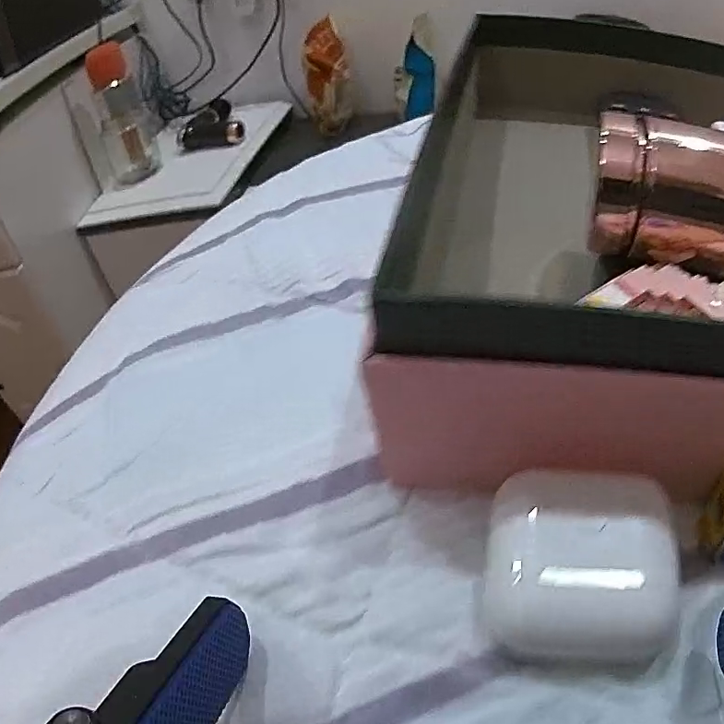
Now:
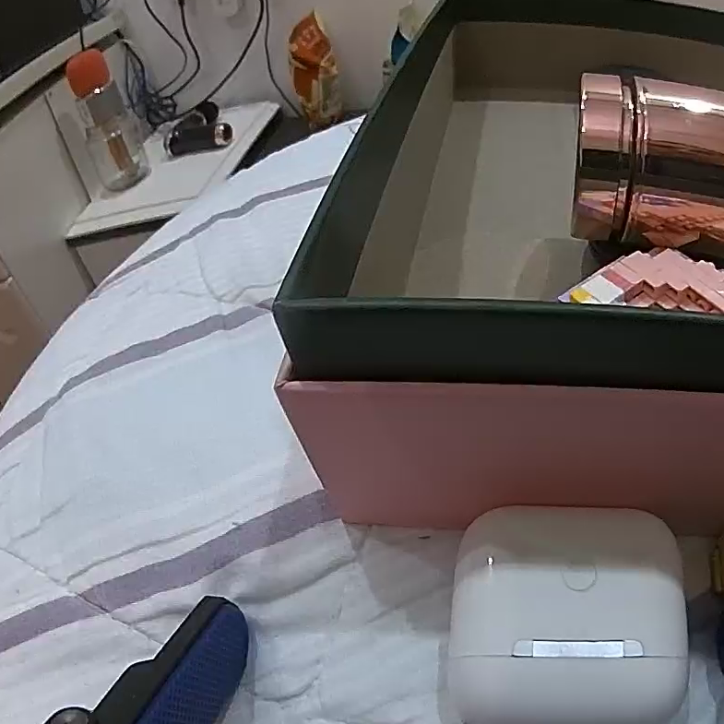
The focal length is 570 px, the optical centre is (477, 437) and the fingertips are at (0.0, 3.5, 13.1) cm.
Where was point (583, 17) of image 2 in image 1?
[597, 47]
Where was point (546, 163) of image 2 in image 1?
[561, 181]
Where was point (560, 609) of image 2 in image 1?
[576, 555]
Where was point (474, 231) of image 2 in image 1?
[499, 240]
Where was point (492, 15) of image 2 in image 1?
[515, 41]
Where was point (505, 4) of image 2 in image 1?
[528, 31]
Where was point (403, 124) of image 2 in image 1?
[444, 145]
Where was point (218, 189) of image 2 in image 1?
[254, 190]
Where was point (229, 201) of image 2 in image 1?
[272, 202]
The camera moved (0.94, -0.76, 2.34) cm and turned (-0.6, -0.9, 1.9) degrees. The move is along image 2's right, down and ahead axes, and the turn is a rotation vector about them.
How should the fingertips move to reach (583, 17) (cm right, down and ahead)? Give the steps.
In image 1: (597, 47)
Lens distortion: too large to triangulate
Depth ≈ 20.8 cm
Right of the camera ≈ 4.9 cm
Down from the camera ≈ -19.5 cm
From the fingertips = (right, down, depth) - fingertips = (4.9, -19.5, 20.8) - (0.0, 3.5, 13.1) = (4.9, -23.0, 7.7) cm
Would the fingertips close on that exact spot? no
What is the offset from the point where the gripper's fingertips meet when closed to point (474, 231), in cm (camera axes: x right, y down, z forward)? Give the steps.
In image 1: (499, 240)
Lens distortion: too large to triangulate
Depth ≈ 17.0 cm
Right of the camera ≈ -0.1 cm
Down from the camera ≈ -6.4 cm
From the fingertips = (right, down, depth) - fingertips = (-0.1, -6.4, 17.0) - (0.0, 3.5, 13.1) = (-0.1, -9.9, 3.9) cm
Would the fingertips close on that exact spot? no
